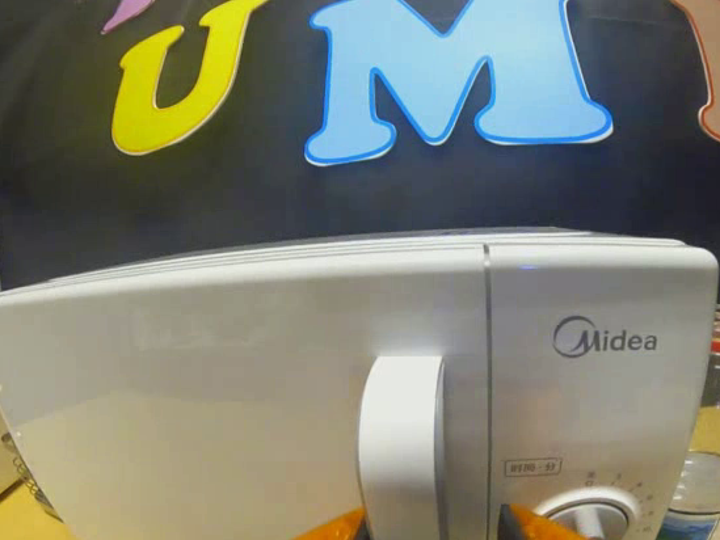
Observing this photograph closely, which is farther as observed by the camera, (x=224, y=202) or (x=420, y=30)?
(x=224, y=202)

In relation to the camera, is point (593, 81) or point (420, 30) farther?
point (420, 30)

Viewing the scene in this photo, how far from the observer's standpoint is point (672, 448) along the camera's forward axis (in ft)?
0.310

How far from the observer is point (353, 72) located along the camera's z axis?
48.6 centimetres

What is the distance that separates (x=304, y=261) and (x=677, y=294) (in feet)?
0.336

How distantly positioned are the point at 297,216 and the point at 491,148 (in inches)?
9.70

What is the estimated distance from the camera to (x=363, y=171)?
494 millimetres

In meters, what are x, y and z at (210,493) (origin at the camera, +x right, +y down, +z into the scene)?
(-0.065, 0.096, 0.142)

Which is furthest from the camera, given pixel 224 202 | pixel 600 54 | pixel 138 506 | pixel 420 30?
pixel 224 202

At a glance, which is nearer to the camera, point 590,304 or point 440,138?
point 590,304

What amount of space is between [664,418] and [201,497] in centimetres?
17.5

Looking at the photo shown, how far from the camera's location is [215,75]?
56.2 cm

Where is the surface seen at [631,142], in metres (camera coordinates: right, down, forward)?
(0.280, -0.176, 0.383)

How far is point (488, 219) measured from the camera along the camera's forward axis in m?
0.447

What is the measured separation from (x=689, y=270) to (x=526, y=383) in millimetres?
58

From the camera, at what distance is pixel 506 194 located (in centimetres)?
43.8

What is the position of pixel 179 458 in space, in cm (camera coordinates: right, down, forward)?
(-7.5, 7.9, 14.3)

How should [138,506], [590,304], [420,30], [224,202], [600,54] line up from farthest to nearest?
1. [224,202]
2. [420,30]
3. [600,54]
4. [138,506]
5. [590,304]

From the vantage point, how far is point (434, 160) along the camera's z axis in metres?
0.462

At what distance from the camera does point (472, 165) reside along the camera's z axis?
448 millimetres

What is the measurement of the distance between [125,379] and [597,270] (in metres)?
0.165

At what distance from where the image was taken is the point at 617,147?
38.9cm

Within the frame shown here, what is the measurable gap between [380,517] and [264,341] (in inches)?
2.61
